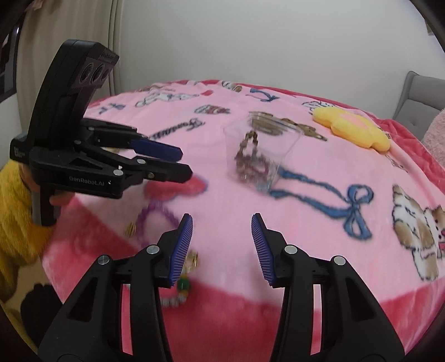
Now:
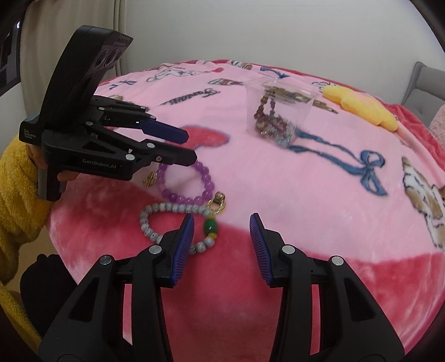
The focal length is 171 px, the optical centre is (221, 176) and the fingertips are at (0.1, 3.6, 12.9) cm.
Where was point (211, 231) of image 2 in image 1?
[184, 289]
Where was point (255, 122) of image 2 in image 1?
[235, 166]
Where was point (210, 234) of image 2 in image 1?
[183, 291]
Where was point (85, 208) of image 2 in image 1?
[74, 251]
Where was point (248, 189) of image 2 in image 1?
[223, 246]
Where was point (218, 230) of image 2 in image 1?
[190, 288]
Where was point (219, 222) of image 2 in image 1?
[192, 280]
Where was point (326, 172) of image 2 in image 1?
[306, 221]
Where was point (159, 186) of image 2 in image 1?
[138, 238]
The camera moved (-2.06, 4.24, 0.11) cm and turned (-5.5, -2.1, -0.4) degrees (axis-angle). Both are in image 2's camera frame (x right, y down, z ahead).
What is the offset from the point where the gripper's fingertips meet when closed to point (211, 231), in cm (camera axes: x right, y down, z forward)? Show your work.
Match in image 1: (184, 289)
Lens distortion: too large to triangulate
Depth ≈ 13.3 cm
Right of the camera ≈ -0.8 cm
Down from the camera ≈ 4.5 cm
Offset = (right, down, depth) - fingertips = (-0.8, 4.5, 13.3) - (0.1, 3.6, 12.9) = (-0.9, 0.9, 0.4) cm
Between the fingers? yes
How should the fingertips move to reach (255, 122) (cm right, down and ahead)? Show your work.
Match in image 1: (235, 166)
Lens distortion: too large to triangulate
Depth ≈ 24.0 cm
Right of the camera ≈ 5.0 cm
Down from the camera ≈ -7.8 cm
Offset = (right, down, depth) - fingertips = (5.0, -7.8, 24.0) - (0.1, 3.6, 12.9) = (4.9, -11.4, 11.1) cm
Between the fingers? no
